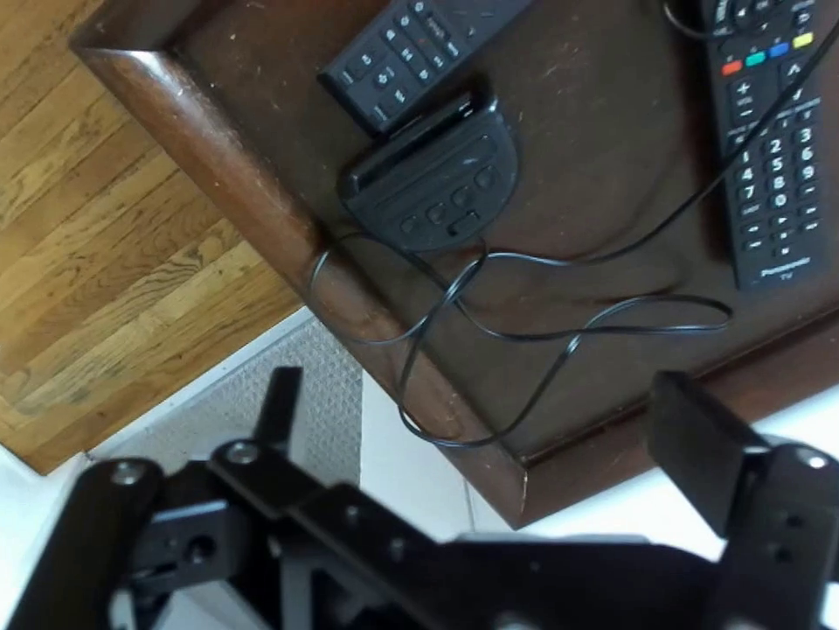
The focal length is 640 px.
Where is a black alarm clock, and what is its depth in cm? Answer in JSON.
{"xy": [437, 182], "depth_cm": 33.0}
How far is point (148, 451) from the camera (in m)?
1.466
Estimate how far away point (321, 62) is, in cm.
34.0
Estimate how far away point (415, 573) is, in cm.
7.9
